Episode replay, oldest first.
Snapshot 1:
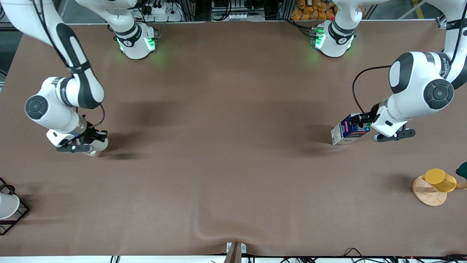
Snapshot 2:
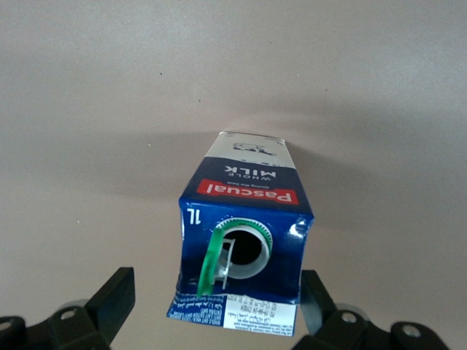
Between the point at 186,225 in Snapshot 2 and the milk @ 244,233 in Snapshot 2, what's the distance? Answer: 30 mm
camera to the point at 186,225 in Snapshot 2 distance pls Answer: 148 mm
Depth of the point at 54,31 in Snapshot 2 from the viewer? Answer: 300 mm
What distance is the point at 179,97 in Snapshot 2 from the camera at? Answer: 316 mm
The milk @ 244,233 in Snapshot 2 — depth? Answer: 147 mm
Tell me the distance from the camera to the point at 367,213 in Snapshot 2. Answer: 350 mm
